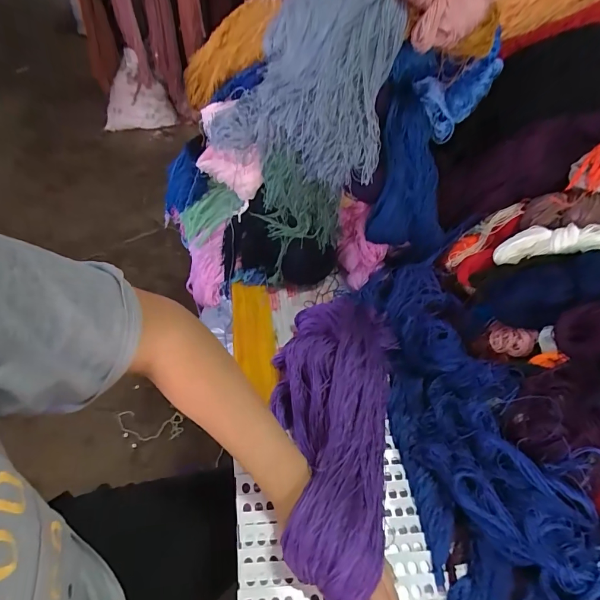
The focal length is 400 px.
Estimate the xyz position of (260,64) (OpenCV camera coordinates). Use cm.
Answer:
(-6.1, -35.1, 62.6)

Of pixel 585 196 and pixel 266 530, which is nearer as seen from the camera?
pixel 266 530

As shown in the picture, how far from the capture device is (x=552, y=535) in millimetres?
401

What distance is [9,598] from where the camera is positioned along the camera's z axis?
19.5 cm

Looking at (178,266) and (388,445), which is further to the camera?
(178,266)

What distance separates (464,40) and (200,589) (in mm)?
836

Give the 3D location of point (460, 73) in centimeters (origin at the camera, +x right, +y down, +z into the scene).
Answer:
(24.5, -34.4, 64.8)

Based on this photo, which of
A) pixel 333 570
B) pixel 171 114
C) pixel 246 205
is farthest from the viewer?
pixel 171 114

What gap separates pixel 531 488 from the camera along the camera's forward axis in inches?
17.05

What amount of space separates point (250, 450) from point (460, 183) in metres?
0.534

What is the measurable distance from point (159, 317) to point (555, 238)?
0.503 meters

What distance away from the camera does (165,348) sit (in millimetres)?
375

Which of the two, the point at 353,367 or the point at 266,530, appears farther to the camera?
the point at 353,367

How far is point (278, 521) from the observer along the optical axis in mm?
429

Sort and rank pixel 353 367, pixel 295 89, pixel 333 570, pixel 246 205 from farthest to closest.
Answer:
pixel 246 205
pixel 295 89
pixel 353 367
pixel 333 570

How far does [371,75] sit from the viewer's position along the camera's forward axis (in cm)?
55.8

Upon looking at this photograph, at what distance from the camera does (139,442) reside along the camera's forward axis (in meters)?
1.128

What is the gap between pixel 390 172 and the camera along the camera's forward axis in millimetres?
601

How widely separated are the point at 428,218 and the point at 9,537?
59.2cm

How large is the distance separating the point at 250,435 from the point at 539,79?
69.7 cm

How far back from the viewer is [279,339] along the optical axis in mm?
624

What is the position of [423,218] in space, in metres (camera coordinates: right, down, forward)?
(0.180, -0.117, 0.599)

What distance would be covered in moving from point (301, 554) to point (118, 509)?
0.326 m
